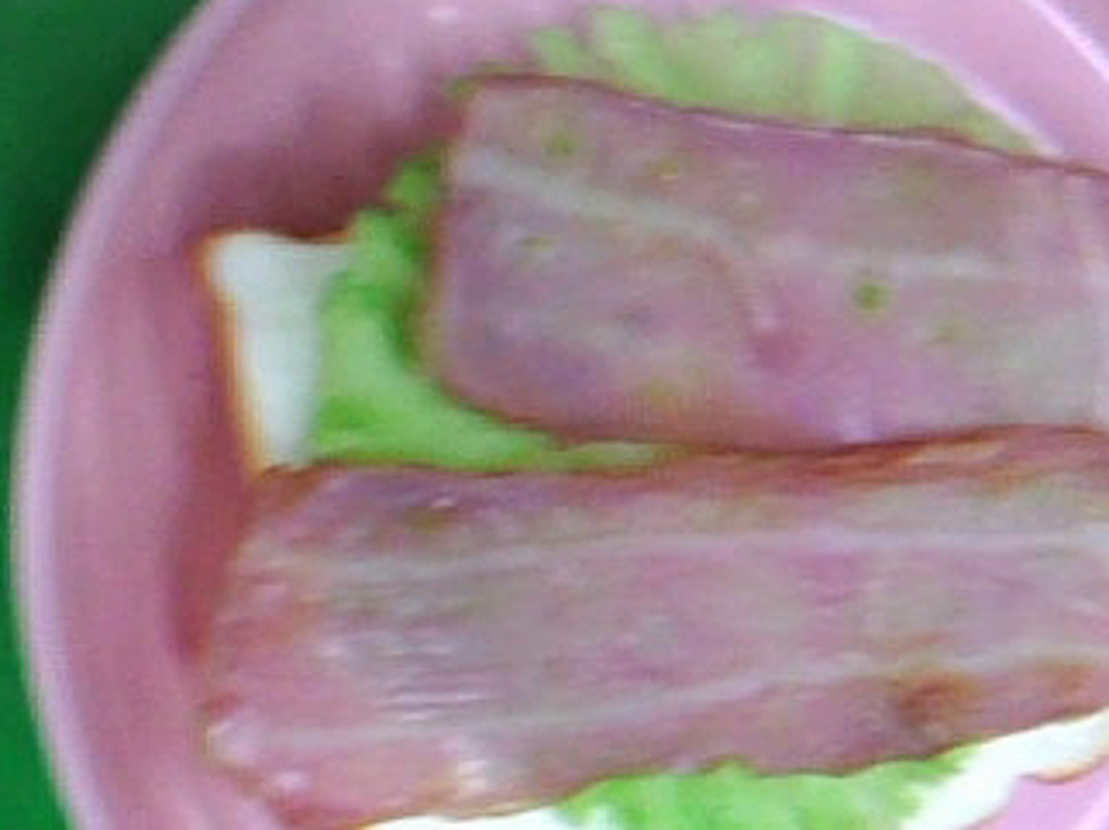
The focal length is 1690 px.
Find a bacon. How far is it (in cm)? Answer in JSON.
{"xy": [659, 270], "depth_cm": 21.6}
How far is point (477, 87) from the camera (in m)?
0.209
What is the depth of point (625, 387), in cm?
21.7
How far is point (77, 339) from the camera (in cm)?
20.5
